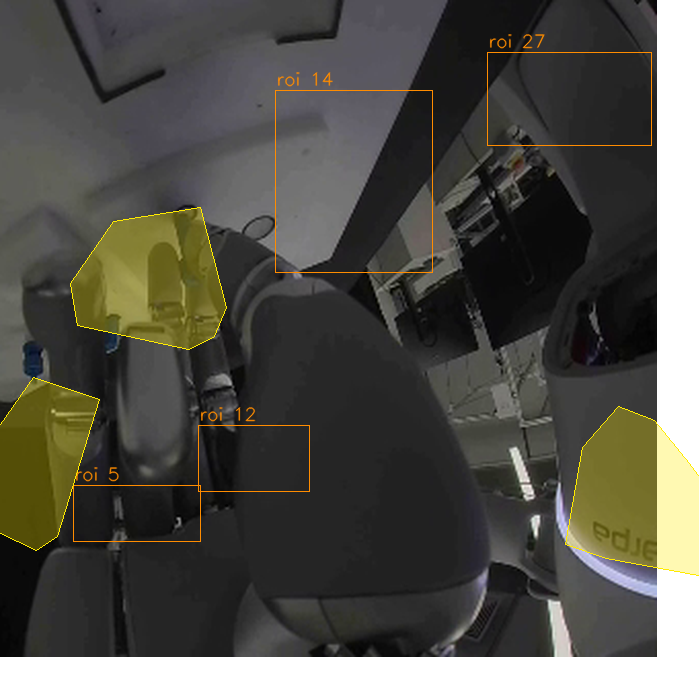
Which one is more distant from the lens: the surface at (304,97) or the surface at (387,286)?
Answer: The surface at (387,286).
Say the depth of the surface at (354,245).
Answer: About 11.4 inches.
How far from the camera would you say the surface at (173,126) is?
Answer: About 3.2 inches.
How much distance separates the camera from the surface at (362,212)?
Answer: About 9.2 inches.
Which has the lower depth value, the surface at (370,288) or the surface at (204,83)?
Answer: The surface at (204,83).
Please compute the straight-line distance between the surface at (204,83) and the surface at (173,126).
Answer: About 0.7 inches.
